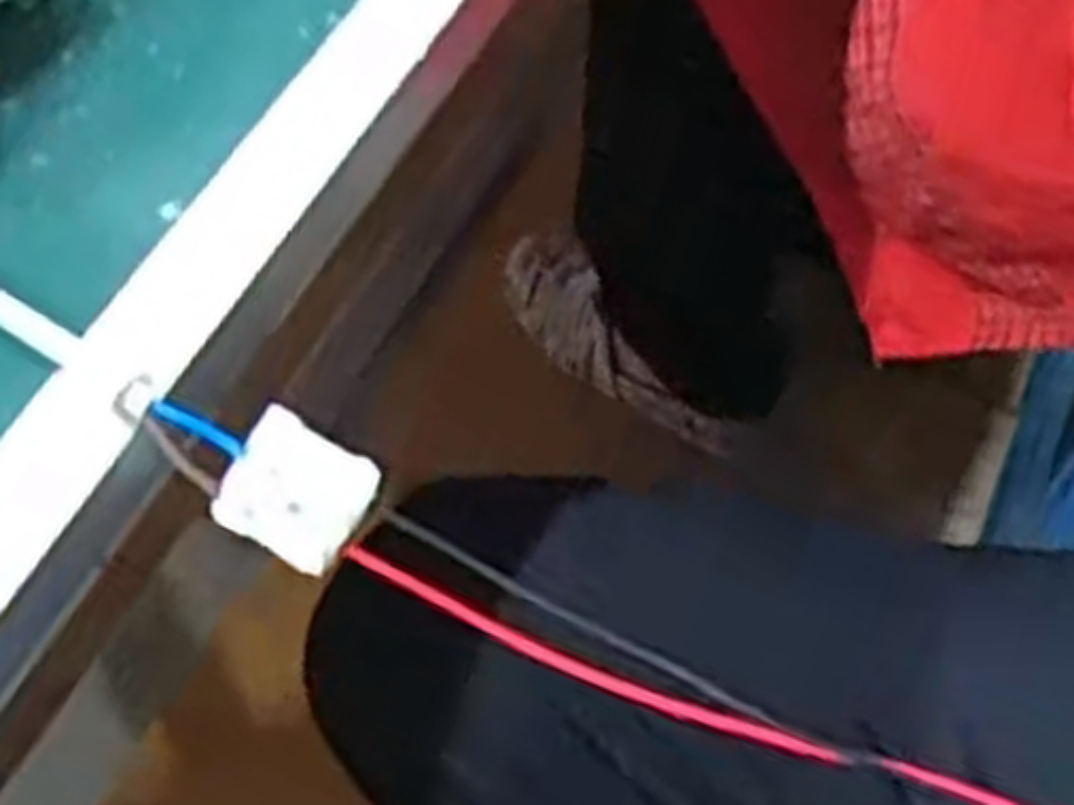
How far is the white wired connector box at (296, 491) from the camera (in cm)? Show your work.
Edges: (234, 455), (359, 531)
Actual size ≈ 2.8 cm
Size in pixels = sqrt((359 - 234)^2 + (531 - 455)^2) = 146 px
Focal length ≈ 1610 px
Depth = focal length * actual size / size in pixels = 1610 * 2.8 / 146 = 30.9 cm
